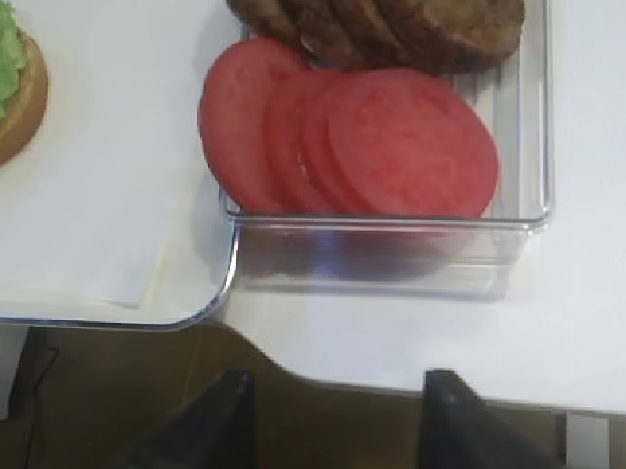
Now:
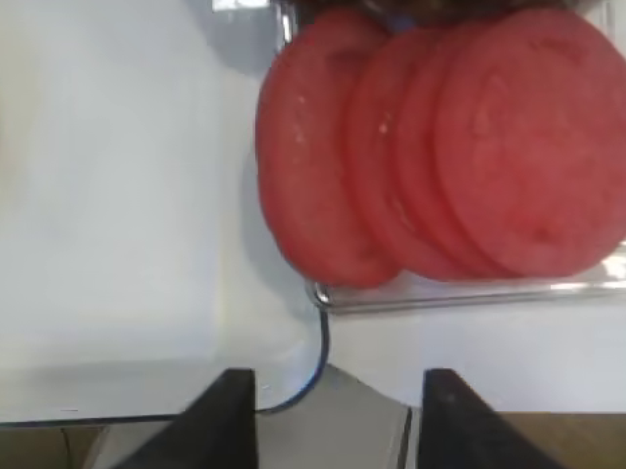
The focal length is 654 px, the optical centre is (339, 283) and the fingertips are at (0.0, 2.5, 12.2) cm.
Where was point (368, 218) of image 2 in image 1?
[275, 159]
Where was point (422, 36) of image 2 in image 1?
[337, 74]
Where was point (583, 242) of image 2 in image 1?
[439, 212]
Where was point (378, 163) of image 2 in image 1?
[289, 126]
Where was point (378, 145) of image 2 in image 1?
[290, 116]
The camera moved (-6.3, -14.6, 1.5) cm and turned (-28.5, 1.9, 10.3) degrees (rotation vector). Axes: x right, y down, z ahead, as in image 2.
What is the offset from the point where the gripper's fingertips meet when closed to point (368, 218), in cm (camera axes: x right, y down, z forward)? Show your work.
Match in image 1: (275, 159)
Lens distortion: small
Without the rotation = (275, 159) rotated by (28.5, -1.9, -10.3) degrees = (171, -229)
Shift in y = -229 - 218 = -447 px
Pixels from centre = -229 - 283 = -512 px
Depth = (focal length × move down - pixels from centre × move ahead) / shift = (654 × (-14.6) - (-512) × 1.5) / (-447) = (-9548.4 - (-768)) / (-447) = -8780.4 / (-447) = 19.6 cm
Right of the camera = (x - centre x) × depth / focal length = (368 - 339) × 19.6 / 654 = 0.9 cm
Down from the camera = (y - centre y) × depth / focal length = (218 - 283) × 19.6 / 654 = -1.9 cm
From the fingertips = (right, down, depth) - fingertips = (0.9, -1.9, 19.6) - (0.0, 2.5, 12.2) = (0.9, -4.4, 7.4) cm
Would the fingertips close on that exact spot? no
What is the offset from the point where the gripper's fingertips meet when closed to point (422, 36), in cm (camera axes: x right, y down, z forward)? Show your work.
Match in image 1: (337, 74)
Lens distortion: small
Without the rotation = (337, 74) rotated by (28.5, -1.9, -10.3) degrees = (221, -390)
Shift in y = -390 - 36 = -426 px
Pixels from centre = -390 - 283 = -673 px
Depth = (focal length × move down - pixels from centre × move ahead) / shift = (654 × (-14.6) - (-673) × 1.5) / (-426) = (-9548.4 - (-1009.5)) / (-426) = -8538.9 / (-426) = 20.0 cm
Right of the camera = (x - centre x) × depth / focal length = (422 - 339) × 20.0 / 654 = 2.5 cm
Down from the camera = (y - centre y) × depth / focal length = (36 - 283) × 20.0 / 654 = -7.6 cm
From the fingertips = (right, down, depth) - fingertips = (2.5, -7.6, 20.0) - (0.0, 2.5, 12.2) = (2.5, -10.1, 7.8) cm
Would the fingertips close on that exact spot? no
